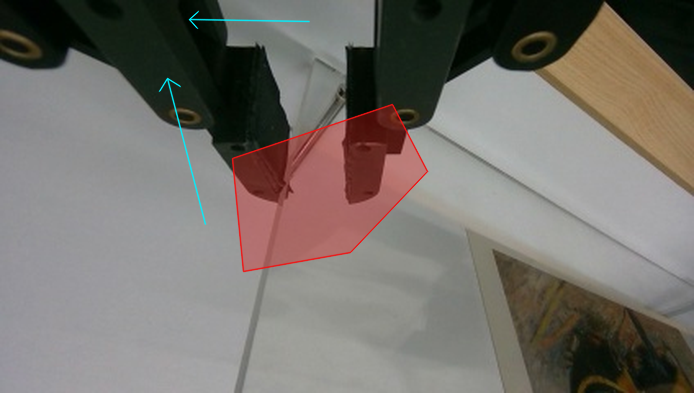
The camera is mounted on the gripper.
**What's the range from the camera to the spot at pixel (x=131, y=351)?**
260 millimetres

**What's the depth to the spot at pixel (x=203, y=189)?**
179 millimetres

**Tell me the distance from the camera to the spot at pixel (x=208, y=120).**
71 millimetres

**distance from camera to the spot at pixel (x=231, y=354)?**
272 millimetres

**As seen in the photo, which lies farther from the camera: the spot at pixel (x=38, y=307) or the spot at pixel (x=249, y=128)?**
the spot at pixel (x=38, y=307)

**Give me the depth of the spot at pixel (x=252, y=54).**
79 millimetres

